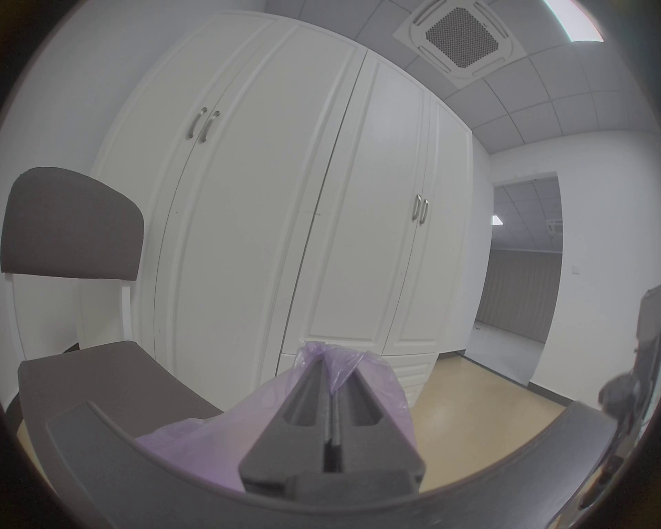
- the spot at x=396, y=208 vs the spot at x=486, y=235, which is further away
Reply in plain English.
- The spot at x=486, y=235 is further away.
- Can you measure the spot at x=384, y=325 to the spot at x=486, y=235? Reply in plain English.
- About 222.9cm apart.
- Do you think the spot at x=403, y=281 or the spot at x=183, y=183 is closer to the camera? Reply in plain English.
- Looks like the spot at x=183, y=183.
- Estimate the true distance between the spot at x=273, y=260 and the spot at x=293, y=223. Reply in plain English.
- Straight line: 11.9cm.
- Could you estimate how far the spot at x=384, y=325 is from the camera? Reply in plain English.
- The camera is 64.3cm from the spot at x=384, y=325.
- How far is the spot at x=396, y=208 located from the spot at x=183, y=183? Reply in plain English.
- ~68.0cm
